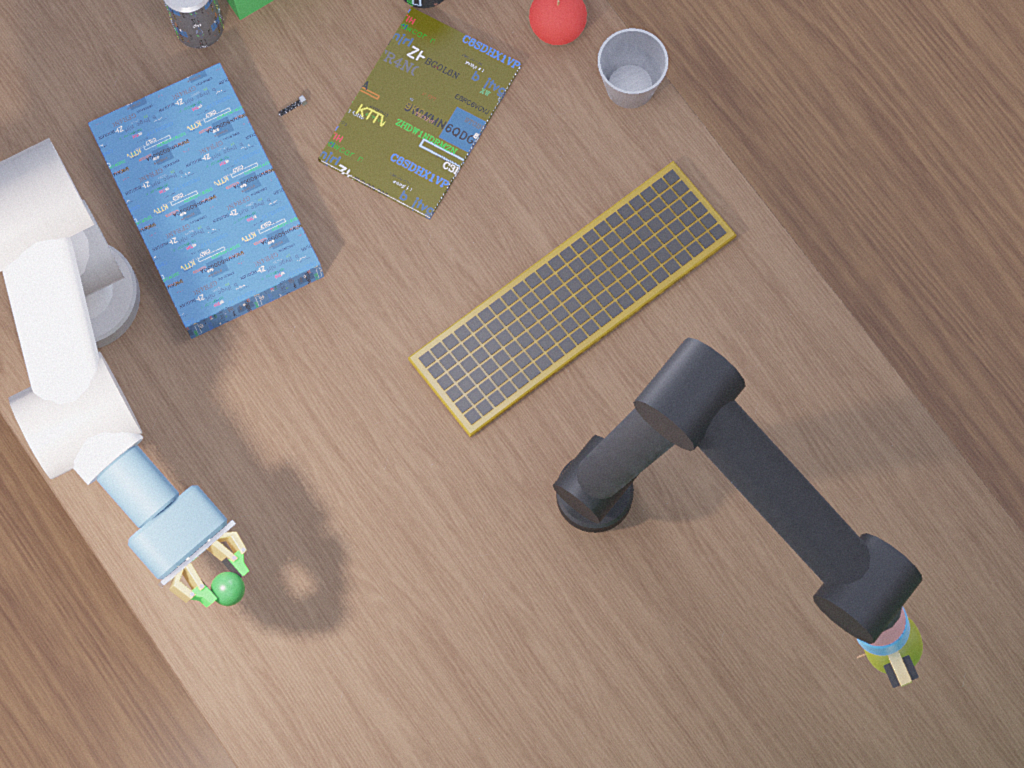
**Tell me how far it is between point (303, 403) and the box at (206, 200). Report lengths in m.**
0.29 m

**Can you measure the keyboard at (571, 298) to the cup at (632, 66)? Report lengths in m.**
0.34 m

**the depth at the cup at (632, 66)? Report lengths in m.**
2.99 m

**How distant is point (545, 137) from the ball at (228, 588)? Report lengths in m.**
0.76 m

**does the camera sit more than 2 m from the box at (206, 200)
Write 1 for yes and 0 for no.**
1

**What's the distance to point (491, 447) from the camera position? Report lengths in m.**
2.85 m

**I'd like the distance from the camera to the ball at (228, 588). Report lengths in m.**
2.60 m

